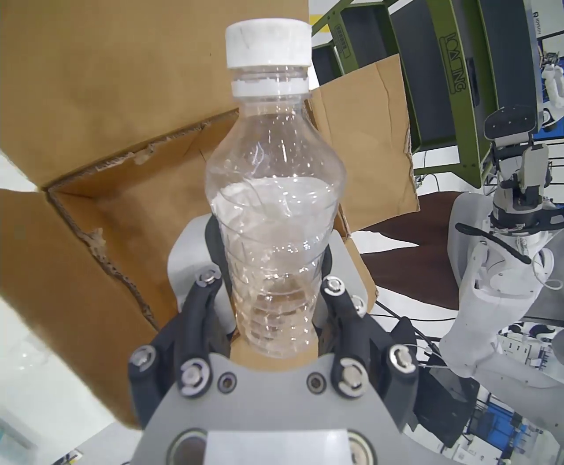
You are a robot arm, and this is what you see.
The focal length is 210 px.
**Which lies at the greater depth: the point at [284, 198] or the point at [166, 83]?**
the point at [166, 83]

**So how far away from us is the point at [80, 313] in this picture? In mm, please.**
156 mm

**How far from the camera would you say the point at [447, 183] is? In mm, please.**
2205 mm

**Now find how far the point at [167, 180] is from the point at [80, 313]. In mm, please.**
235 mm

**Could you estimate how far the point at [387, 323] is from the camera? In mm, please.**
1832 mm

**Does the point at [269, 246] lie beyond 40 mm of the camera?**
yes

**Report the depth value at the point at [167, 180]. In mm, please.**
336 mm

